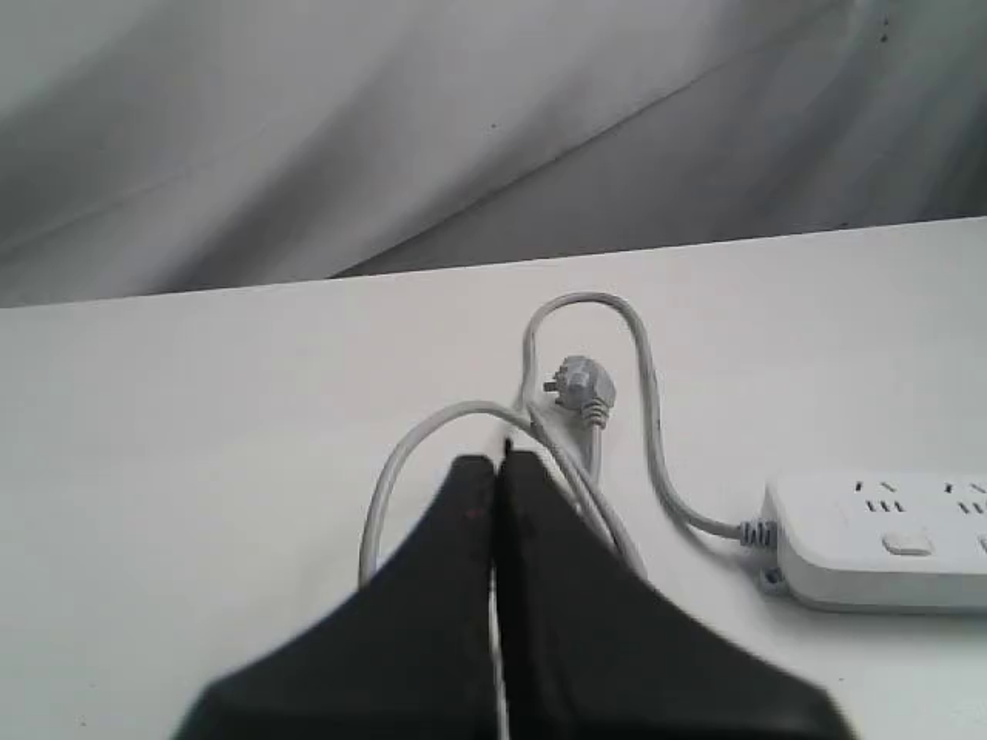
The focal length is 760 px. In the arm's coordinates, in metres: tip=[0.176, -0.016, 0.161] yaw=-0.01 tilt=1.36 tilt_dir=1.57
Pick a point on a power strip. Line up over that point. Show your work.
Power strip: pixel (869, 543)
Where the gripper would land: below the image
Error right in the image ≈ 0.160 m
Error up in the image ≈ 0.150 m
Image right, in the arm's axes = (cos(yaw), sin(yaw)) = (cos(-0.01), sin(-0.01)) = (1.000, -0.010)
Image up, in the arm's axes = (-sin(yaw), cos(yaw)) = (0.010, 1.000)
Move = error right · image right + error up · image up = 0.160 · (1.000, -0.010) + 0.150 · (0.010, 1.000) = (0.162, 0.148) m
Goal = tip + move = (0.176, -0.016) + (0.162, 0.148) = (0.338, 0.132) m
Length of the move = √(0.162² + 0.148²) = 0.219 m
Lined up to begin with (within 0.02 m)? 0.219 ≥ 0.02, so no
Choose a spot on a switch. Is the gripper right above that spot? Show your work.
Switch: pixel (899, 543)
Where the gripper would land: below the image
Error right in the image ≈ 0.172 m
Error up in the image ≈ 0.149 m
Image right, in the arm's axes = (cos(yaw), sin(yaw)) = (cos(-0.01), sin(-0.01)) = (1.000, -0.010)
Image up, in the arm's axes = (-sin(yaw), cos(yaw)) = (0.010, 1.000)
Move = error right · image right + error up · image up = 0.172 · (1.000, -0.010) + 0.149 · (0.010, 1.000) = (0.173, 0.147) m
Goal = tip + move = (0.176, -0.016) + (0.173, 0.147) = (0.349, 0.131) m
Length of the move = √(0.173² + 0.147²) = 0.227 m
Lined up (within 0.02 m)? 0.227 ≥ 0.02, so no
